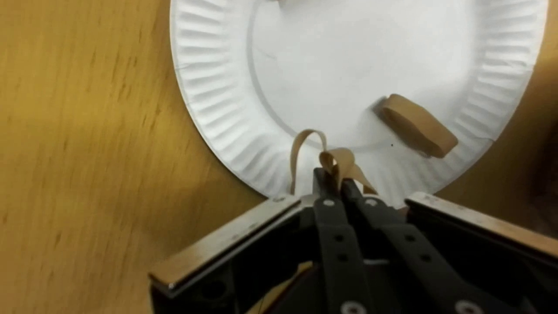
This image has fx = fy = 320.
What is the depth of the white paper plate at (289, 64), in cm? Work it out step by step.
True span ≈ 21.6 cm
Opposite edges: (185, 103), (518, 103)
Span in pixels = 518 - 185 = 333 px
Distance = focal length * true span / span in pixels = 320 * 21.6 / 333 = 20.8 cm
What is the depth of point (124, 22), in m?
0.186
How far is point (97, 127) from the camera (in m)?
0.203
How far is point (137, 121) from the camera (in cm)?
20.4
